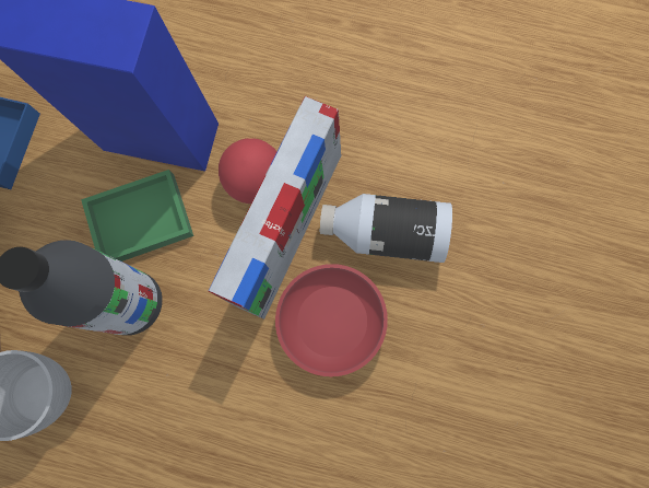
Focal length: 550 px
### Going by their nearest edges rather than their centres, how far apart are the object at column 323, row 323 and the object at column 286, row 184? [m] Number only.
0.010

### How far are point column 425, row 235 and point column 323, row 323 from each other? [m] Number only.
0.137

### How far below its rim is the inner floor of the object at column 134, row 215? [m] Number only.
0.012

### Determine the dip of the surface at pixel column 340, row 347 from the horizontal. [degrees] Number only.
0

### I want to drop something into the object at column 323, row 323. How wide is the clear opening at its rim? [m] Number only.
0.103

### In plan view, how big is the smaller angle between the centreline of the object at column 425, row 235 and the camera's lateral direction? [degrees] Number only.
7

